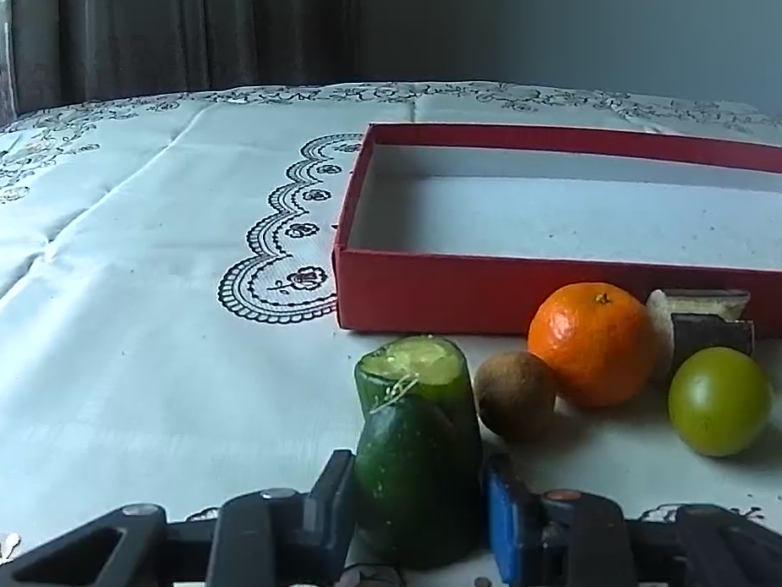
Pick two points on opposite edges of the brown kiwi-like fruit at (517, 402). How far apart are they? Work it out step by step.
Real size ≈ 2.8 cm
Opposite edges: (507, 351), (525, 441)
Apparent size = sqrt((525 - 507)^2 + (441 - 351)^2) = 92 px
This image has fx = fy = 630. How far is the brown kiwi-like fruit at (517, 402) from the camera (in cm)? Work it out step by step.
Depth = focal length * real size / apparent size = 630 * 2.8 / 92 = 19.2 cm
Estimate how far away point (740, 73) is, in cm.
106.7
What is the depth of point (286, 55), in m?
1.19
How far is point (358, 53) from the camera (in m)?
1.33
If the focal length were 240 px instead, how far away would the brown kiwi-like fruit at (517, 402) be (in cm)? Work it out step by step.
Depth = focal length * real size / apparent size = 240 * 2.8 / 92 = 7.3 cm
